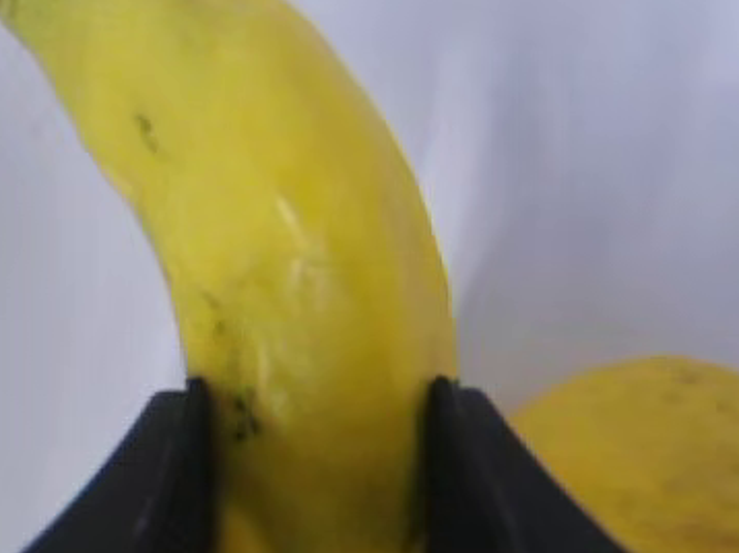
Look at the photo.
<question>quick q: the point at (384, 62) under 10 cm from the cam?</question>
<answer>no</answer>
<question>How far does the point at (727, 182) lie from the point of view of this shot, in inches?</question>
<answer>The camera is 8.2 in from the point at (727, 182).</answer>
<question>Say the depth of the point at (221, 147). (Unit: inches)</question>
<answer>Roughly 4.1 in.</answer>
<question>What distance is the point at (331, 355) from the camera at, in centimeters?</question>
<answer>Depth: 10.1 cm.</answer>
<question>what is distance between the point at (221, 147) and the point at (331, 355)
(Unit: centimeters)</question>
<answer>About 2.5 cm.</answer>
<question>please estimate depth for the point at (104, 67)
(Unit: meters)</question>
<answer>Looks like 0.113 m.</answer>
